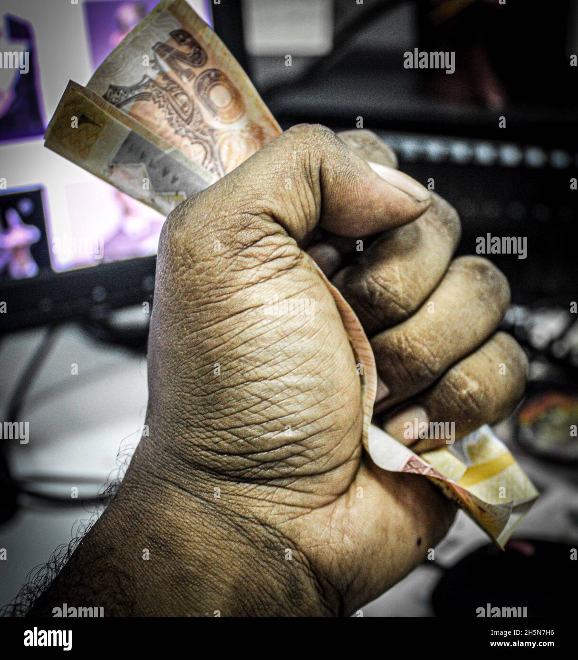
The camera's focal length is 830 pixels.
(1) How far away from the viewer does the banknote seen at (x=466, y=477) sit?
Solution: In camera coordinates, the banknote seen at (x=466, y=477) has a depth of 24.5cm.
